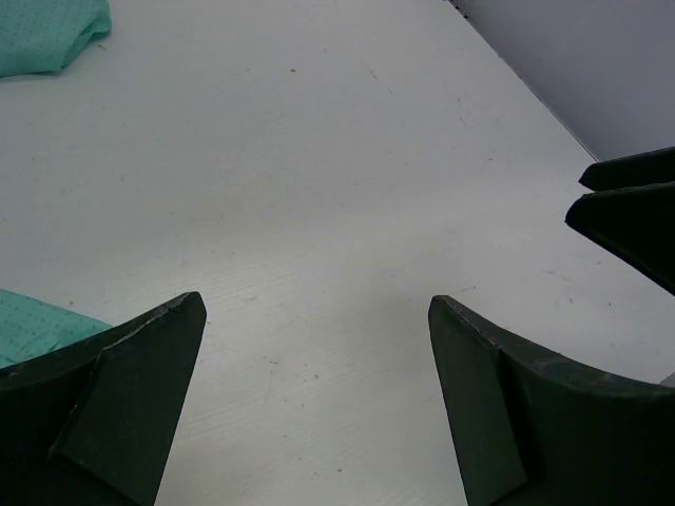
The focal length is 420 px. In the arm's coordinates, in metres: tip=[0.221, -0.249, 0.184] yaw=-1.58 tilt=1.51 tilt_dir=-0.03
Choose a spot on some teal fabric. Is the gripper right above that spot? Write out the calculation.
Teal fabric: pixel (43, 32)
Going straight down, the gripper lands at: (244, 419)
Offset right in the image ≈ -0.226 m
Offset up in the image ≈ 0.301 m
Image right, in the arm's axes = (cos(yaw), sin(yaw)) = (cos(-1.58), sin(-1.58)) = (-0.009, -1.000)
Image up, in the arm's axes = (-sin(yaw), cos(yaw)) = (1.000, -0.009)
Move = offset right × image right + offset up × image up = -0.226 × (-0.009, -1.000) + 0.301 × (1.000, -0.009) = (0.303, 0.223) m
Target = tip + move = (0.221, -0.249) + (0.303, 0.223) = (0.524, -0.026) m
Distance to move = √(0.303² + 0.223²) = 0.376 m
Lined up (within 0.02 m)? 0.376 ≥ 0.02, so no
